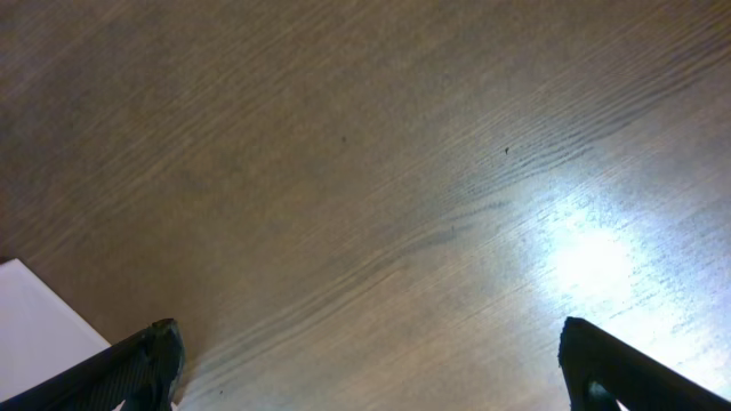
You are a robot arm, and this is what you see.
What's the camera's distance to the surface at <655, 39>? Tell me briefly. -> Somewhere near 0.271 metres.
which is nearer, the surface at <423, 82> or the surface at <446, 381>
Answer in a sentence. -> The surface at <423, 82> is closest.
how far between the surface at <446, 381> and the surface at <423, 82>
Tell me briefly. -> Just about 0.267 metres.
Depth estimate for the surface at <661, 96>, please. Tell me briefly. -> About 0.282 metres.
What's the distance to the surface at <399, 144> from the camera position? Tell me briefly. -> Somewhere near 0.282 metres.
How far is the surface at <242, 175> from where the picture was taken? Answer in a sentence. -> The depth is 0.283 metres.
What's the z-distance of the surface at <323, 43> from the camera? Tell me briefly. -> Maybe 0.261 metres.
